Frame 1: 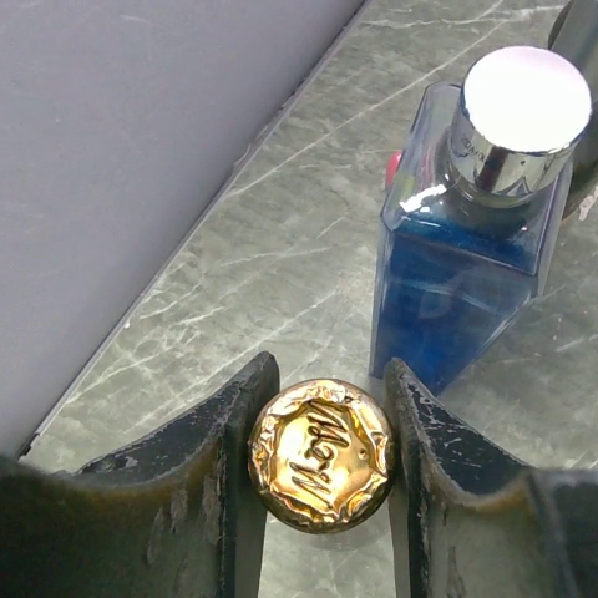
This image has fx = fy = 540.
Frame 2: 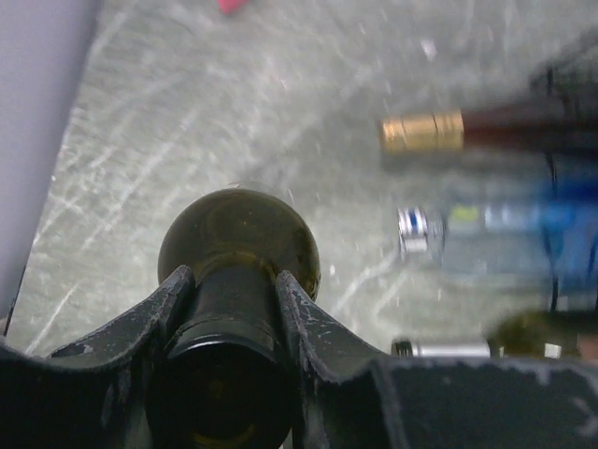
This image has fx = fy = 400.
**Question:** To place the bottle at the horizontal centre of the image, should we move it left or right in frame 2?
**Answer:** Right

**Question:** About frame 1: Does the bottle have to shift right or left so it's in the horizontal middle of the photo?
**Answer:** Left

